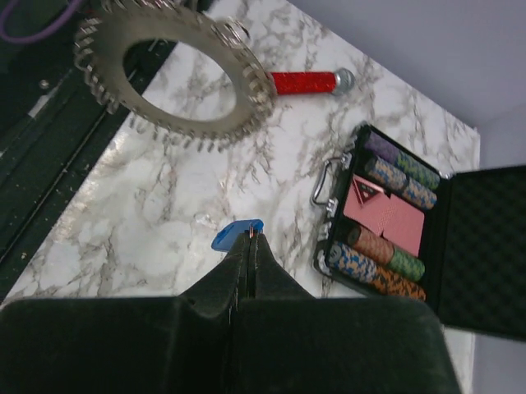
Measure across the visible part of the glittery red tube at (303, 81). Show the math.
Physical span ≈ 3.7 cm
Edges: (303, 72), (303, 93)
Span in the image = 93 − 72 = 21 px
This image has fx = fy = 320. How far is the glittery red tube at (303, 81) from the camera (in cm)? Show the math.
Distance = focal length × physical span / span in the image = 320 × 3.7 / 21 = 56.4 cm
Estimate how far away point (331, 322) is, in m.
0.03
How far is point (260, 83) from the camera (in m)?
0.21
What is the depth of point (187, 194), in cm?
46.1
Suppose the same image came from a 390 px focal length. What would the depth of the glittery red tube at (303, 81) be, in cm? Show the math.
Distance = focal length × physical span / span in the image = 390 × 3.7 / 21 = 68.7 cm
